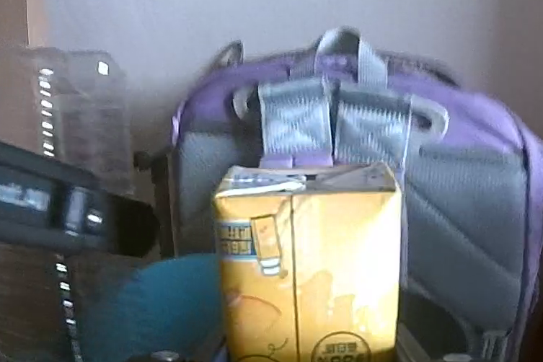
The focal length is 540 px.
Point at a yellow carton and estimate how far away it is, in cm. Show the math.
Location: (308, 243)
Edges: (225, 326), (396, 322)
Apparent size = sqrt((396 - 225)^2 + (326 - 322)^2) = 171 px
True size: about 3.8 cm
Distance = focal length * true size / apparent size = 540 * 3.8 / 171 = 12.0 cm
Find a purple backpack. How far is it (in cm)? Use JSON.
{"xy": [476, 175], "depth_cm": 34.8}
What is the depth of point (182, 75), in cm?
63.8
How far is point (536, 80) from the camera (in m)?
0.480
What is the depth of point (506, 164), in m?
0.343
